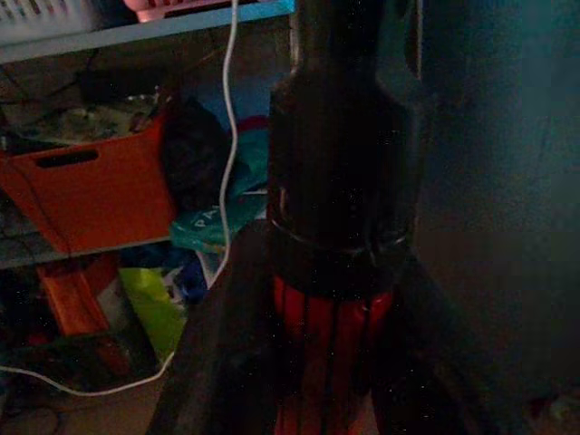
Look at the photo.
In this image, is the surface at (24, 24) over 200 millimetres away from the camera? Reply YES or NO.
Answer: YES.
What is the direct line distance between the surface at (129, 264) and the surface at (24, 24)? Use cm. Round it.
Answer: Roughly 44 centimetres.
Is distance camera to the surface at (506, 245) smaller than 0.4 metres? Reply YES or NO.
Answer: NO.
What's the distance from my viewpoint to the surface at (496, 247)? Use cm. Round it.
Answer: Roughly 48 centimetres.
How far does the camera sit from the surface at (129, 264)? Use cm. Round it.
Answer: Roughly 76 centimetres.
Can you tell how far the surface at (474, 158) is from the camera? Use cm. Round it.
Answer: Roughly 42 centimetres.
